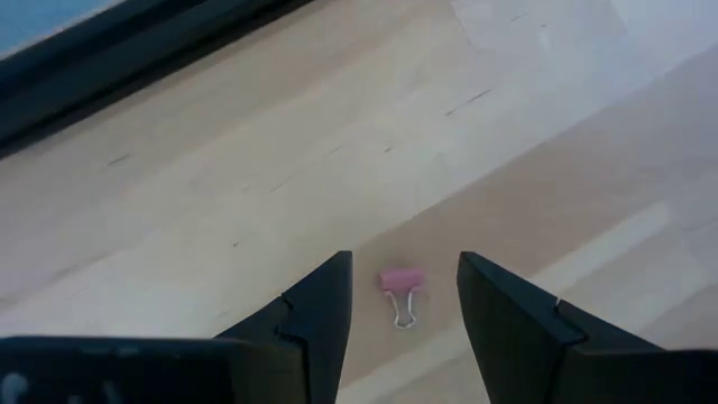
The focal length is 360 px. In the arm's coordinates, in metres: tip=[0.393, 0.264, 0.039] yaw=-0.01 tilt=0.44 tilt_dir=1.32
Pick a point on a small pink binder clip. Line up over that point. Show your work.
Small pink binder clip: at (402, 279)
Where the gripper would land: (376, 259)
Error right in the image ≈ 0.011 m
Error up in the image ≈ -0.009 m
Image right, in the arm's axes = (cos(yaw), sin(yaw)) = (cos(-0.01), sin(-0.01)) = (1.000, -0.010)
Image up, in the arm's axes = (-sin(yaw), cos(yaw)) = (0.010, 1.000)
Move = error right × image right + error up × image up = 0.011 × (1.000, -0.010) + (-0.009) × (0.010, 1.000) = (0.011, -0.009) m
Goal = tip + move = (0.393, 0.264) + (0.011, -0.009) = (0.404, 0.255) m
Distance to move = √(0.011² + (-0.009)²) = 0.014 m
Lined up before the move (within 0.02 m)? 0.014 < 0.02, so yes
